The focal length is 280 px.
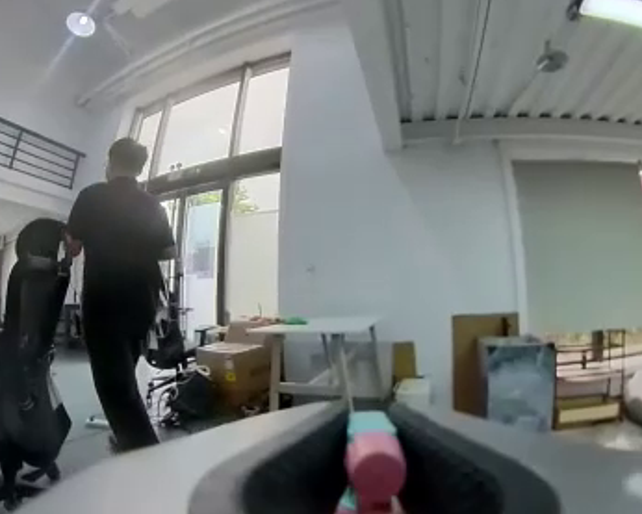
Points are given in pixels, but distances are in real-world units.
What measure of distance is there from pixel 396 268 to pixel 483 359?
1.115 m

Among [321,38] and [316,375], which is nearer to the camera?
[316,375]

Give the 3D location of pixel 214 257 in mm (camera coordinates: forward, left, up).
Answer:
(3619, 1399, 4)

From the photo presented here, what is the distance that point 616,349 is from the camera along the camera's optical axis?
1812mm

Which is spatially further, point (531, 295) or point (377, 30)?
point (531, 295)

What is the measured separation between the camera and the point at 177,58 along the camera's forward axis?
392.9 cm

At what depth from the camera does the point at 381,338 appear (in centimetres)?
249.8

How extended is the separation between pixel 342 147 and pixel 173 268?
109.63 inches

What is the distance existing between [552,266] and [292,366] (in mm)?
2715

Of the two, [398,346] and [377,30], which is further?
[398,346]

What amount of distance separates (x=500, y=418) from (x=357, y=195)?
7.668 ft

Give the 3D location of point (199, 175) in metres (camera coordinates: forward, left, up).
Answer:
(3.829, 1.737, 1.153)

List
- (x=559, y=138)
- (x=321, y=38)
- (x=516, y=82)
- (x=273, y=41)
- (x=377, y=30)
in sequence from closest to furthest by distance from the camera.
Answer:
(x=377, y=30)
(x=516, y=82)
(x=559, y=138)
(x=321, y=38)
(x=273, y=41)

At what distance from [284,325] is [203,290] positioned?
2.374 meters

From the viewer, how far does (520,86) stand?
183.4 centimetres

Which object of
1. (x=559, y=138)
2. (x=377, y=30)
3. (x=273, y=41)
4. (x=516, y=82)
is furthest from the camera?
(x=273, y=41)

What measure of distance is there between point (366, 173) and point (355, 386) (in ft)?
6.733

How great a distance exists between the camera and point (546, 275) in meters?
2.163

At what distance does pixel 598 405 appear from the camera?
5.220ft

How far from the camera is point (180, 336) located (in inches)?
89.73

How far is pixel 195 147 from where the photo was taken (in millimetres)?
4048

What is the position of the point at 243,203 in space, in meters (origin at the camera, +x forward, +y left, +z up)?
(3.600, 1.004, 0.696)

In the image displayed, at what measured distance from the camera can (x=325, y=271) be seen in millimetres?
2751
